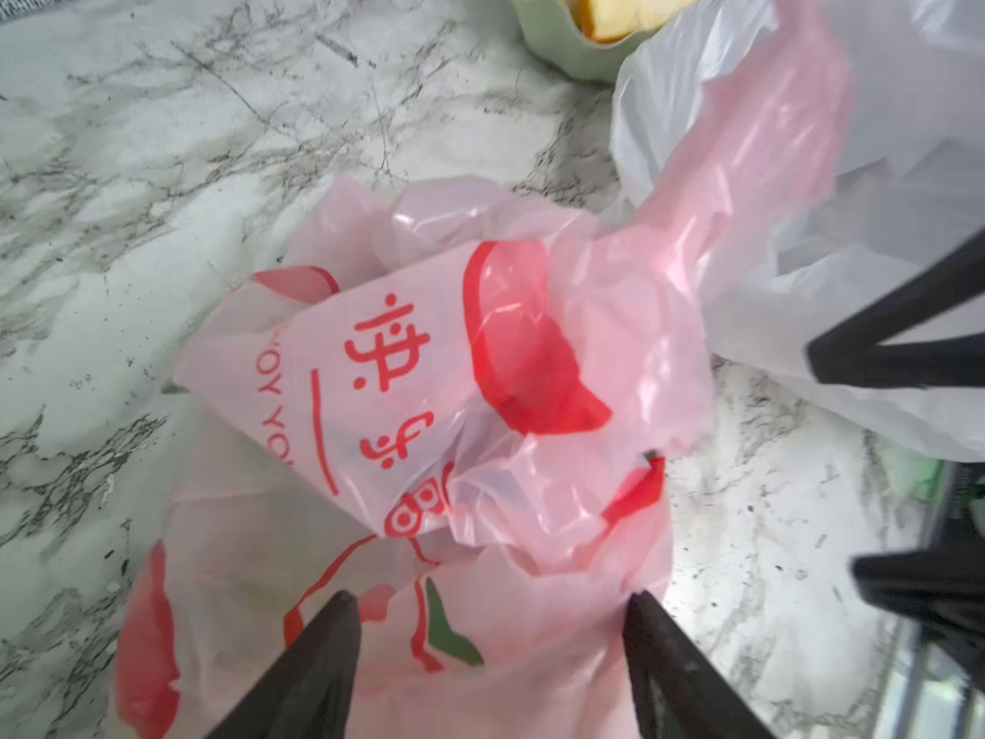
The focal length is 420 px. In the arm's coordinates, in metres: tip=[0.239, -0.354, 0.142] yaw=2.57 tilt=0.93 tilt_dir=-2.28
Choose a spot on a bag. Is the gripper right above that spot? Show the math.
Bag: at (957, 137)
Spot straight below the gripper: (437, 598)
Gap right in the picture ≈ 0.285 m
Gap up in the picture ≈ 0.230 m
Picture right, in the arm's axes = (cos(yaw), sin(yaw)) = (cos(2.57), sin(2.57)) = (-0.841, 0.541)
Picture up, in the arm's axes = (-sin(yaw), cos(yaw)) = (-0.541, -0.841)
Move = gap right * picture right + gap up * picture up = 0.285 * (-0.841, 0.541) + 0.230 * (-0.541, -0.841) = (-0.364, -0.039) m
Goal = tip + move = (0.239, -0.354) + (-0.364, -0.039) = (-0.125, -0.393) m
Length of the move = sqrt((-0.364)^2 + (-0.039)^2) = 0.366 m
Lined up (within 0.02 m)? 0.366 >= 0.02, so no
